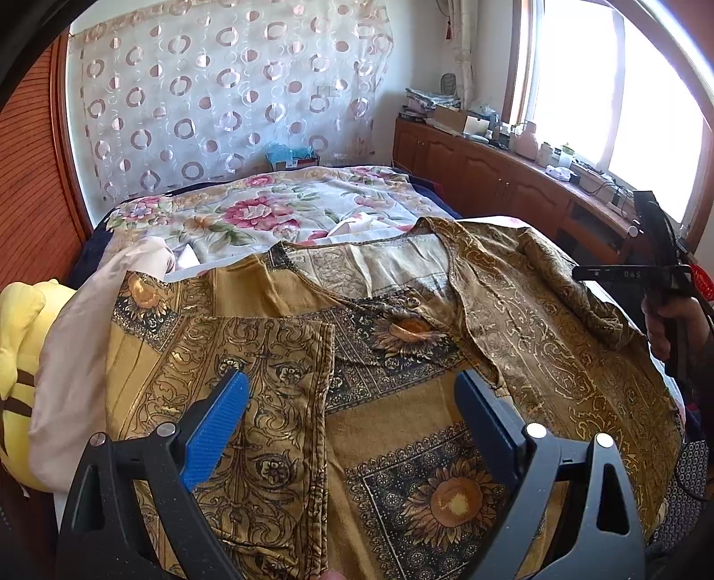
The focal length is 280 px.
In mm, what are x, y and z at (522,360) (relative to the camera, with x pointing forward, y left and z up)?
(191, -142, -50)

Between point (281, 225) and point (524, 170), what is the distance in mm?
1169

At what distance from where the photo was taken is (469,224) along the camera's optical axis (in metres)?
0.343

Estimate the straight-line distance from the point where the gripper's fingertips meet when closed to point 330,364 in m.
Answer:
0.054

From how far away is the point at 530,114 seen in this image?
1.183m

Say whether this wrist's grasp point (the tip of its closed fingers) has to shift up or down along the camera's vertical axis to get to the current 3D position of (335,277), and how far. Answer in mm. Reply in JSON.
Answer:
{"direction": "up", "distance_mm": 55}

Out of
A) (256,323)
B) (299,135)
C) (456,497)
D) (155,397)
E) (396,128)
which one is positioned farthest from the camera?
(396,128)

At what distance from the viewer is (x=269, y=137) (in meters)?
1.572

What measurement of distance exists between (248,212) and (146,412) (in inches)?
35.32

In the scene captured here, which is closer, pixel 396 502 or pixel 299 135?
pixel 396 502

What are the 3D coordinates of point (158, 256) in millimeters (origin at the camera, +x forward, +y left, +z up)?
(224, 191, 43)

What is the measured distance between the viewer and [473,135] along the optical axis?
1.316m

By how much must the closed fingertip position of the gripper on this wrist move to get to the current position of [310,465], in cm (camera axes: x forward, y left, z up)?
(0.0, 2.2, -5.6)

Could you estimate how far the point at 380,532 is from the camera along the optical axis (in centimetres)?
10.7

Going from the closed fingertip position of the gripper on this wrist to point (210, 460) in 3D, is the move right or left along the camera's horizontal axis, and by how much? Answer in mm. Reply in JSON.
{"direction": "left", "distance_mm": 45}

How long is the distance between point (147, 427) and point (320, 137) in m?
1.988

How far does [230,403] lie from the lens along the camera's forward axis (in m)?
0.092

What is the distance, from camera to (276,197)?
3.262 feet

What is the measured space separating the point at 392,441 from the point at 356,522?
55mm

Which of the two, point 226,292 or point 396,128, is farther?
point 396,128

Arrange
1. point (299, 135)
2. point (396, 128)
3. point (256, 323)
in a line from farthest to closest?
1. point (396, 128)
2. point (299, 135)
3. point (256, 323)

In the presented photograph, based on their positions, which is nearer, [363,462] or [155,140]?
[363,462]

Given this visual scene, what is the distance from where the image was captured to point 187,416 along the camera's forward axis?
0.243 feet

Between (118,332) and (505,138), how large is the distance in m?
1.916

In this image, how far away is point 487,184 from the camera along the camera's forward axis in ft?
4.239

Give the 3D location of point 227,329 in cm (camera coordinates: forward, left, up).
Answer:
(20.0, 9.6, -2.3)

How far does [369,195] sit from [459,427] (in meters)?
1.033
